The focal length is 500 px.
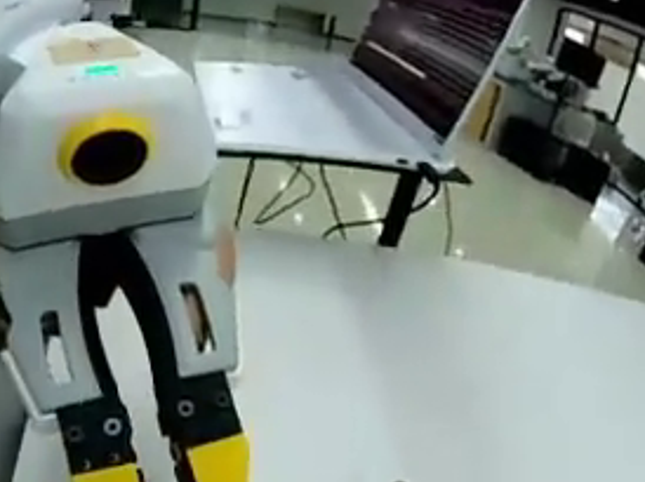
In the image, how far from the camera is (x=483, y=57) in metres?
0.477

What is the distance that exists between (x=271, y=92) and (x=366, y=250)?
0.229 metres

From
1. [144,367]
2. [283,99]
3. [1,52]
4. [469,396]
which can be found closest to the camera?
[1,52]

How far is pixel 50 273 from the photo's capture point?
0.486 feet

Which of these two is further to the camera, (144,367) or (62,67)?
(144,367)

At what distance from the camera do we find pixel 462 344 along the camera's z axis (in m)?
0.517

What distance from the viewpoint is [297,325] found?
1.514 feet

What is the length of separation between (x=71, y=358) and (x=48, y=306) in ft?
0.065

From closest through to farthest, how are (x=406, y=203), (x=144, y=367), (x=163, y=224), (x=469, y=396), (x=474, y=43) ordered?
1. (x=163, y=224)
2. (x=144, y=367)
3. (x=469, y=396)
4. (x=474, y=43)
5. (x=406, y=203)

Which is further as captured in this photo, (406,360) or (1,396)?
(406,360)

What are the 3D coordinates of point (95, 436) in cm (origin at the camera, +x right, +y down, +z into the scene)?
(-6.6, 5.7, 12.8)

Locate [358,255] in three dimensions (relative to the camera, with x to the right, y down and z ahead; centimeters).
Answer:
(4.5, 1.6, 61.1)

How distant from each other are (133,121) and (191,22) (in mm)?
5617

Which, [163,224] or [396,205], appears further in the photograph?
[396,205]

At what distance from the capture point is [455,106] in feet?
1.660

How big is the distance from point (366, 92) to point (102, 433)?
64.1cm

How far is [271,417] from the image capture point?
0.358 metres

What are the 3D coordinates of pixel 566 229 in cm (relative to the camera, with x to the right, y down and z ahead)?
(191.6, -19.3, 358.7)

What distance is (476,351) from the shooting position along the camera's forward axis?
0.514 m

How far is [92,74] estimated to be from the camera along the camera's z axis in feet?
0.394

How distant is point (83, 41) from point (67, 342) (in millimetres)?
96

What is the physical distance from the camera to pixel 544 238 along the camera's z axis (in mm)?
3232
